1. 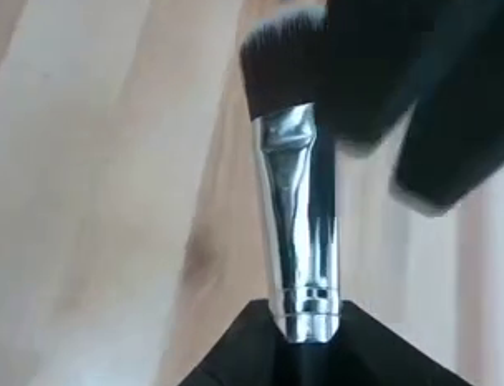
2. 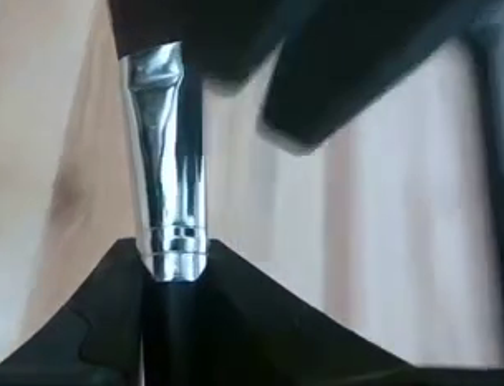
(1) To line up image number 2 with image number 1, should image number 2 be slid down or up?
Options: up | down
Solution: down
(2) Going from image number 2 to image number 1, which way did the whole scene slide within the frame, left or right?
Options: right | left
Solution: right
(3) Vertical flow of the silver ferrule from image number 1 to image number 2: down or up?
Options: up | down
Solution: up
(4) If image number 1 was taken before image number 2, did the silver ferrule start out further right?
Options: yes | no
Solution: yes
